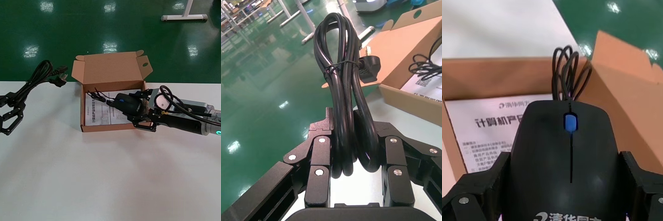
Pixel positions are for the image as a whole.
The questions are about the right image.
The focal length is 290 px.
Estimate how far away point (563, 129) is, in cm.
14.2
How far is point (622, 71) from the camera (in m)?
0.361
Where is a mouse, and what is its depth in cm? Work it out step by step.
Position in the image: (566, 190)
Edges: (505, 197), (620, 190)
Span in pixels = sqrt((620 - 505)^2 + (197 - 190)^2) = 115 px
Real span ≈ 5.4 cm
Distance from the camera = focal length * real span / span in pixels = 290 * 5.4 / 115 = 13.6 cm
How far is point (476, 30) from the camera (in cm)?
39.3
